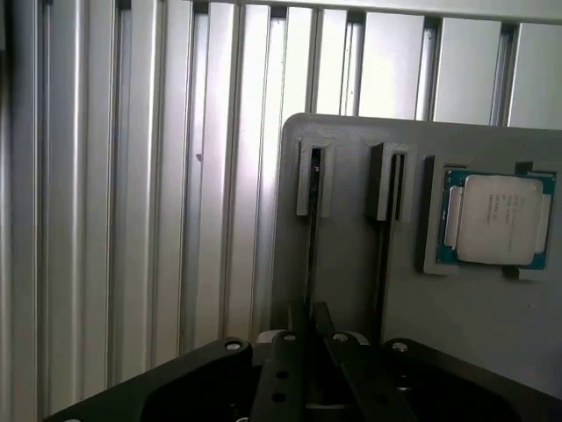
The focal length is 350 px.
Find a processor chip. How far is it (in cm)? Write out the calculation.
Location: (496, 214)
Edges: (441, 215), (547, 222)
Size in the image = √((547 - 441)² + (222 - 215)²) = 106 px
Actual size ≈ 5.2 cm
Distance from the camera = focal length × actual size / size in the image = 350 × 5.2 / 106 = 17.2 cm
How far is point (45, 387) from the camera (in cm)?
19.6
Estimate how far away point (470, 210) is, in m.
0.16
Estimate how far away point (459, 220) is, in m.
0.16
